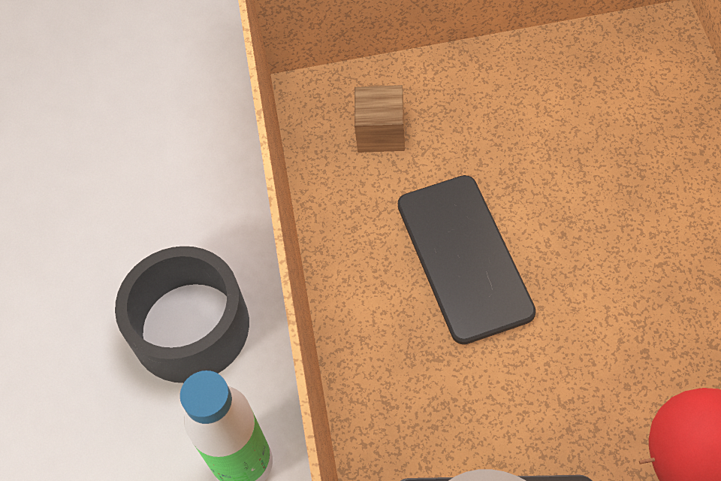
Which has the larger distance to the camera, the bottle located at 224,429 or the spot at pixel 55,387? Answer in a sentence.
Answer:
The spot at pixel 55,387 is farther.
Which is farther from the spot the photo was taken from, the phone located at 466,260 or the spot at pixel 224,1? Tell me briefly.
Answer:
The spot at pixel 224,1.
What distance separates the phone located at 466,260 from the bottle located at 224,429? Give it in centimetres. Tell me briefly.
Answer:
25.7 centimeters or so.
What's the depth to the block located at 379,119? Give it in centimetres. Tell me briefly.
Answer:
Estimated at 83.1 centimeters.
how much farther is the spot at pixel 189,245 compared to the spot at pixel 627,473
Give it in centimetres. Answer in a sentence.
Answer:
It's 12.0 centimeters farther away.
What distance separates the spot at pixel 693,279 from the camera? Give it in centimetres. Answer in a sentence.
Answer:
The spot at pixel 693,279 sits about 78.5 centimeters away.
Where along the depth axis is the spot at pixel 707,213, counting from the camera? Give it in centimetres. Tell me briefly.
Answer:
About 81.3 centimeters from the camera.
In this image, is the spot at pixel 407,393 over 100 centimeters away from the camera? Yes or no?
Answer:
No.
